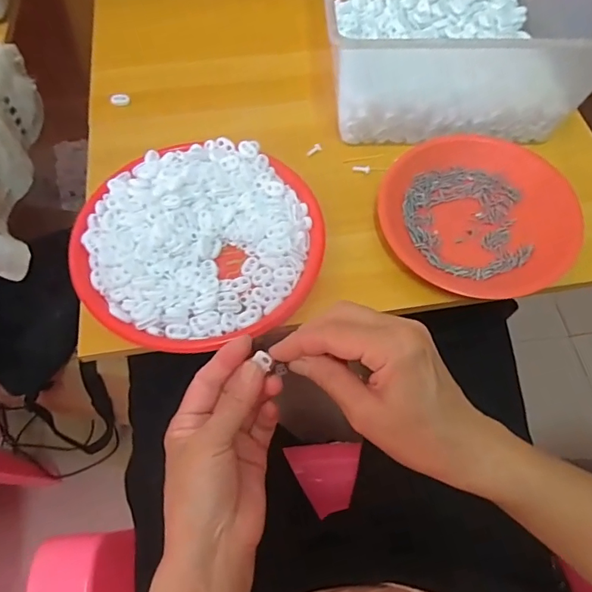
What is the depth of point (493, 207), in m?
0.475
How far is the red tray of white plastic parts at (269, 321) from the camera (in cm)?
46.7
